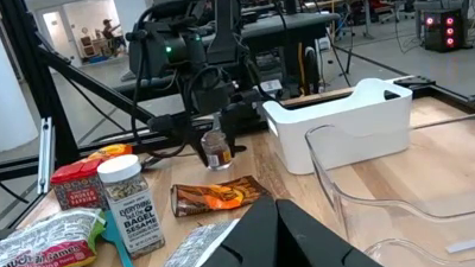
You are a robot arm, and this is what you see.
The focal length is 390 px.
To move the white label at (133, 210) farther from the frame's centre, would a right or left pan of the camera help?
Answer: right
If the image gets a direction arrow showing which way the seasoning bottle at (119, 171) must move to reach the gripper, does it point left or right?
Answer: right
